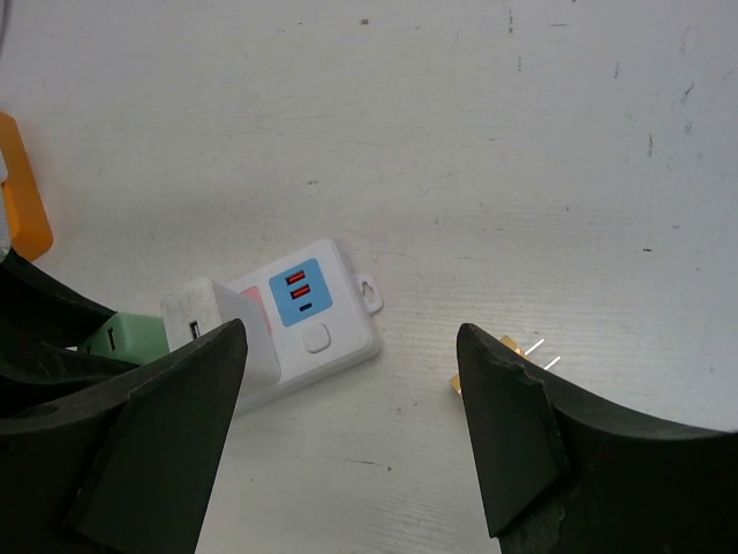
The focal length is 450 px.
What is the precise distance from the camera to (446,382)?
275 millimetres

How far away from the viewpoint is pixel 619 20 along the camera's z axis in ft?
1.005

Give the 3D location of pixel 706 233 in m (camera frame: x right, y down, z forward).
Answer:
(0.197, -0.029, 0.261)

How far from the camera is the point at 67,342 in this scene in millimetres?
222

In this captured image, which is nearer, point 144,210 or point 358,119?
point 358,119

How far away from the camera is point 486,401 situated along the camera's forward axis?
4.53 inches

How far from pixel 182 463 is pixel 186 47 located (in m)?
0.402

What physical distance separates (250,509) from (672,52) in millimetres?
402

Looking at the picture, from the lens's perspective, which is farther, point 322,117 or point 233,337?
point 322,117

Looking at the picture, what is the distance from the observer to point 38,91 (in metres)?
0.425

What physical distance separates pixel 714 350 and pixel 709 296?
3.1 centimetres

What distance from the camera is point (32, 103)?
0.423 meters

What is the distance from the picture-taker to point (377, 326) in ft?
0.962

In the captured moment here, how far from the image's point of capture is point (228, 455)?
295mm

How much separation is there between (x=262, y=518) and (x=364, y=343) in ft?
0.428

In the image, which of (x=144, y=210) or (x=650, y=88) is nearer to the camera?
(x=650, y=88)

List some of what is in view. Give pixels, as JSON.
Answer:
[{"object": "yellow plug", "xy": [506, 342]}]

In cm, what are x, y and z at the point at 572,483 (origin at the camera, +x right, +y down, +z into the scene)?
(3.1, 3.0, 6.7)
